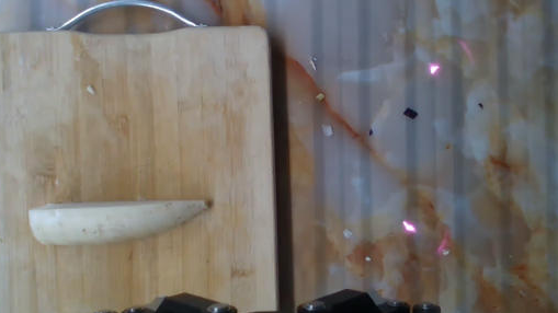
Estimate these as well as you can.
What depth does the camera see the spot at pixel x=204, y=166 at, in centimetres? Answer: ~41.1 centimetres
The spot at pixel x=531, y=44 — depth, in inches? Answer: ~17.2 inches
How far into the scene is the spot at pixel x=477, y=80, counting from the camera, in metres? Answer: ~0.435 metres
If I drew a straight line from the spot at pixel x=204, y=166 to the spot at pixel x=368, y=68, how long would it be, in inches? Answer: ~6.5 inches
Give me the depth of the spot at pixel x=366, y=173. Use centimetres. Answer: ~43.3 centimetres
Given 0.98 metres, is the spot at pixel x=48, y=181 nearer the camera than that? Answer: yes
